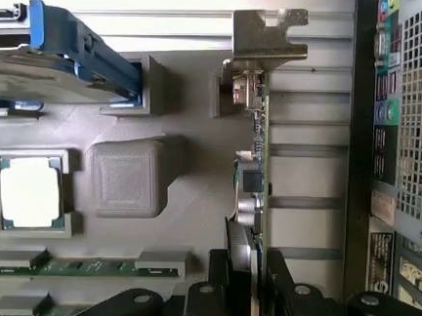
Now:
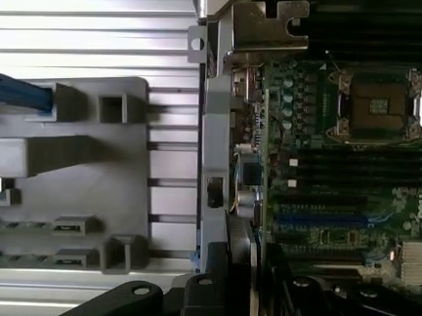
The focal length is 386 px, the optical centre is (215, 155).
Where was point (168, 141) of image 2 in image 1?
[294, 144]
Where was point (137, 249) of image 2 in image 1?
hidden
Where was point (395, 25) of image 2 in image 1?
out of view
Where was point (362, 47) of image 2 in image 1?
out of view
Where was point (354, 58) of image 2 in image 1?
out of view
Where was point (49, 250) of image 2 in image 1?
hidden
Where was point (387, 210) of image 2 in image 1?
out of view
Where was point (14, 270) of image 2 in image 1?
out of view
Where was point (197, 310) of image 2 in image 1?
on the gripper
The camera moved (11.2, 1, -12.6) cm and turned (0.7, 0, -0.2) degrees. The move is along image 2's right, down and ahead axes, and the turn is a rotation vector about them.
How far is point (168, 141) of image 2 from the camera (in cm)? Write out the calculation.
Match in image 1: (294, 144)
Lens distortion: small
Corrected for the turn = (294, 144) rotated by (-0.7, 0, 0.2) degrees = (294, 149)
Shift in x = 294 − 168 = 126 px
Pixels from centre = 294 − 215 = 79 px
Depth = (focal length × move right − pixels from centre × move ahead) ÷ shift = (386 × 11.2 − 79 × (-12.6)) ÷ 126 = (4323.2 − (-995.4)) ÷ 126 = 5318.6 ÷ 126 = 42.2 cm
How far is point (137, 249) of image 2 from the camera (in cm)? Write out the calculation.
Match in image 1: hidden, so can't triangulate
Depth by eye ≈ 40.4 cm
